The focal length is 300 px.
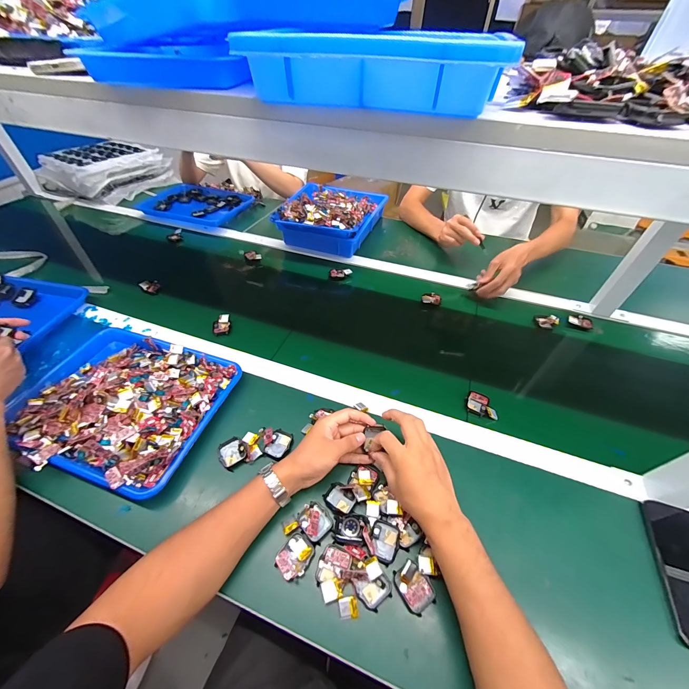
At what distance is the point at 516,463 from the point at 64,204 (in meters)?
1.51

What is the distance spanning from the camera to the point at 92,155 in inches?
41.09

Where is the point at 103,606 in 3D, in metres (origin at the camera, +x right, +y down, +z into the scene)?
(-0.242, 0.264, 0.302)

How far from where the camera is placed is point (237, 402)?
516 mm

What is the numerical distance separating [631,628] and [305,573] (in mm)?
376

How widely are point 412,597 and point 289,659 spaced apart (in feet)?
0.91

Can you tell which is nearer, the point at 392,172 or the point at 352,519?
the point at 392,172

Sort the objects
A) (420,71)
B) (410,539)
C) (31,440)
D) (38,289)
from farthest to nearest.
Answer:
(38,289), (31,440), (410,539), (420,71)

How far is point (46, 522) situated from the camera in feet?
1.53

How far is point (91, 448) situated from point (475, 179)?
59.3 cm

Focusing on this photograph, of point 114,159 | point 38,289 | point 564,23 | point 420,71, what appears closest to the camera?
point 420,71

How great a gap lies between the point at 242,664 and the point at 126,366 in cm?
49.8

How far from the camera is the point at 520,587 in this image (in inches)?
14.29

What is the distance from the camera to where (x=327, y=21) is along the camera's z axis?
34.1 centimetres

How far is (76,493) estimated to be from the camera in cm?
42.4

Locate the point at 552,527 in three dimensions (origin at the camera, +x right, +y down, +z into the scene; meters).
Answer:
(0.281, 0.247, 0.405)

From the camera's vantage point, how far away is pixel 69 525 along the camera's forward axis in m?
0.49

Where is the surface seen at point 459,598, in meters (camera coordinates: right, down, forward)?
(0.119, 0.265, 0.313)

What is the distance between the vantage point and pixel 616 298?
0.65 metres

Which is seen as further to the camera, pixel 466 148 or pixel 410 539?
pixel 410 539

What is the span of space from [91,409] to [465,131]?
60.5 centimetres

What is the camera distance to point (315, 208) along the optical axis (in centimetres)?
85.1

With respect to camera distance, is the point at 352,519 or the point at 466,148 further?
the point at 352,519
